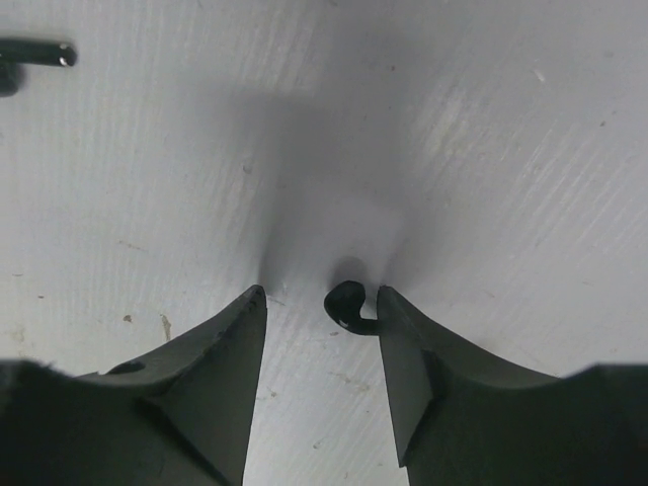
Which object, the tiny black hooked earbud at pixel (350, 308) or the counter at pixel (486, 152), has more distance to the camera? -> The tiny black hooked earbud
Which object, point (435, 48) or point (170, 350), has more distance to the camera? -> Point (435, 48)
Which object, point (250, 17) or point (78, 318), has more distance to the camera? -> Point (78, 318)
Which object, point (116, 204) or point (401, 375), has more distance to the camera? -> Point (116, 204)
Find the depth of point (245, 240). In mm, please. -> 142 mm
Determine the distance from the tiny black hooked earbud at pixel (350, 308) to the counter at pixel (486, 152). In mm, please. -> 72 mm
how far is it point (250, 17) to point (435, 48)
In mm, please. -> 52 mm
